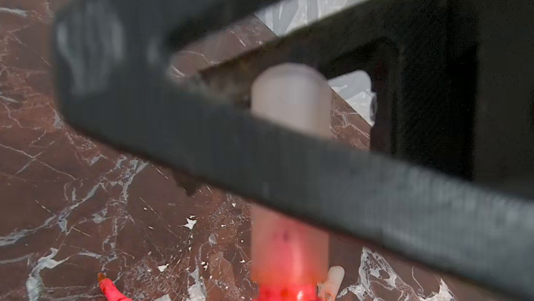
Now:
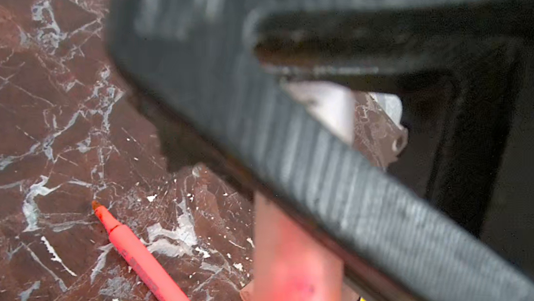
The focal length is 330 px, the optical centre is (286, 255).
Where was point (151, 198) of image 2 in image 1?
[162, 268]
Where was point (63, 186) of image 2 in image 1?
[71, 258]
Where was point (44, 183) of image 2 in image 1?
[52, 256]
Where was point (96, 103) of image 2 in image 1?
[118, 174]
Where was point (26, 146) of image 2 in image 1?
[41, 219]
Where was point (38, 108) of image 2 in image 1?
[60, 182]
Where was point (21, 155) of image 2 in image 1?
[34, 228]
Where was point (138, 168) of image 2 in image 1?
[152, 237]
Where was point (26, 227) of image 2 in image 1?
out of view
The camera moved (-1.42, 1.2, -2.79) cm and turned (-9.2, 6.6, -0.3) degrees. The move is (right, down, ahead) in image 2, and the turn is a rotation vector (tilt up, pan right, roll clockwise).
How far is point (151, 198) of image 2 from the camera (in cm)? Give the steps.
Match in image 1: (162, 268)
Lens distortion: small
With the camera's turn undone = (162, 268) rotated by (9.2, -6.6, 0.3) degrees = (115, 213)
Disparity in x = 115 − 151 = -36 px
Pixels from centre = 115 − 286 = -171 px
Depth = (focal length × move right − pixels from centre × move ahead) / disparity = (330 × (-1.42) − (-171) × (-2.79)) / (-36) = (-468.6 − 477.09) / (-36) = -945.69 / (-36) = 26.3 cm
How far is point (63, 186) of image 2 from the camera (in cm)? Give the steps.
Match in image 1: (71, 258)
Lens distortion: small
With the camera's turn undone = (71, 258) rotated by (9.2, -6.6, 0.3) degrees = (9, 201)
Disparity in x = 9 − 63 = -54 px
Pixels from centre = 9 − 286 = -277 px
Depth = (focal length × move right − pixels from centre × move ahead) / disparity = (330 × (-1.42) − (-277) × (-2.79)) / (-54) = (-468.6 − 772.83) / (-54) = -1241.43 / (-54) = 23.0 cm
